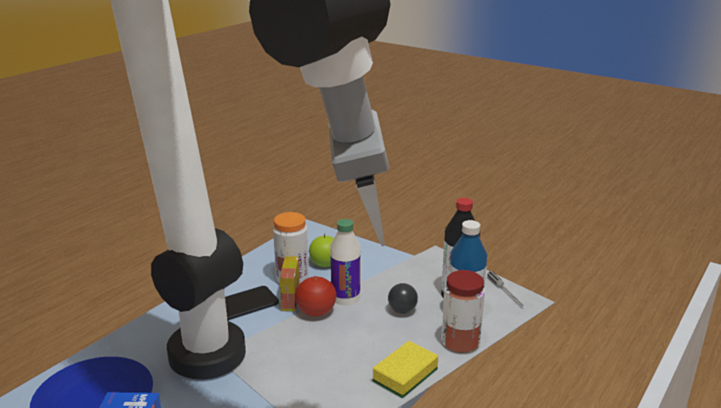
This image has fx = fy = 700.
Looking at the point at (173, 154) and the point at (520, 293), the one further back is the point at (520, 293).
Looking at the point at (657, 328) and the phone located at (249, 302), the one further back is the point at (657, 328).
Looking at the point at (228, 277) and the jar located at (291, 242), the one further back is the jar located at (291, 242).
Looking at the ball located at (402, 297) and the point at (364, 251), the one further back is the point at (364, 251).
